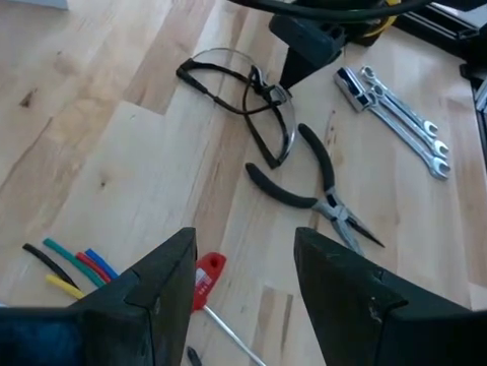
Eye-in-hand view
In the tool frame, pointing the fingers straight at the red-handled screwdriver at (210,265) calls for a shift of 1.8 cm left and 9.3 cm down.
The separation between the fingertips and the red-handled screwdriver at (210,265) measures 15.8 cm.
